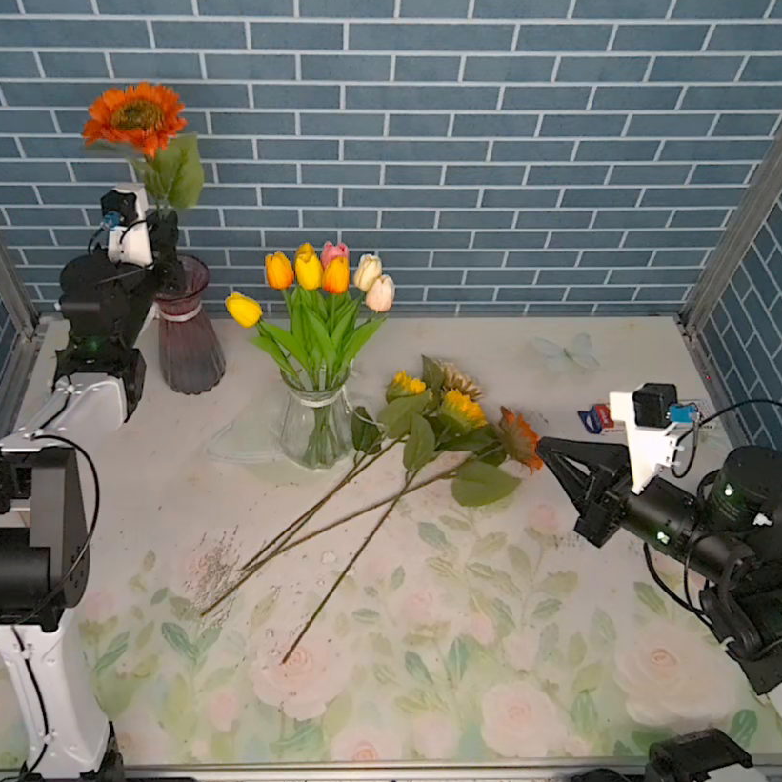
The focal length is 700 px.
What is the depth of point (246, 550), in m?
0.955
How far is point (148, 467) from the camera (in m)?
1.039
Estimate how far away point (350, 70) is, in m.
0.929
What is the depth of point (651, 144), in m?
1.016
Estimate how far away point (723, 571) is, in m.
0.570
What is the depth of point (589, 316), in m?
1.280
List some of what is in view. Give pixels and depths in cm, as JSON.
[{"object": "red orange tulip", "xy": [333, 271], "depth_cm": 84.4}, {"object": "white tulip", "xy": [367, 270], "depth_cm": 86.9}, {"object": "orange yellow tulip", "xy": [309, 265], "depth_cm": 86.3}, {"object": "beige daisy flower", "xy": [452, 377], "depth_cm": 106.7}, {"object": "clear glass vase", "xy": [317, 431], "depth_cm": 101.2}]
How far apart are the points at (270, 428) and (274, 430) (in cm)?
0.8
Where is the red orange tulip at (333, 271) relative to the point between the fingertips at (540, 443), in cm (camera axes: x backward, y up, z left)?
-15.2, 19.2, 20.4
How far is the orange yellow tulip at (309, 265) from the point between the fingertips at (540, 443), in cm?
35.4
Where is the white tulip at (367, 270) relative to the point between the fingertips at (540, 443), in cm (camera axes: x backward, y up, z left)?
-17.7, 19.8, 16.3
